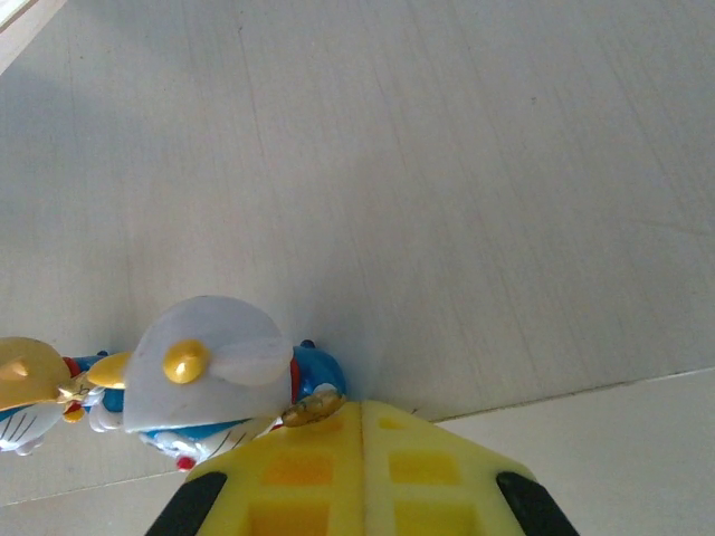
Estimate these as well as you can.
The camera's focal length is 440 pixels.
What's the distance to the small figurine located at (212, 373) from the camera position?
around 7.4 cm

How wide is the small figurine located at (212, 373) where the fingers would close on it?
around 3.0 cm

